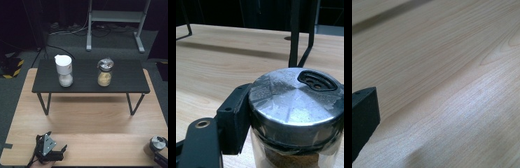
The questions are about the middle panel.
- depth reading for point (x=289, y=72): 9.4cm
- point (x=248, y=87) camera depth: 9.4cm
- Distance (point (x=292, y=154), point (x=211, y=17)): 173.2cm
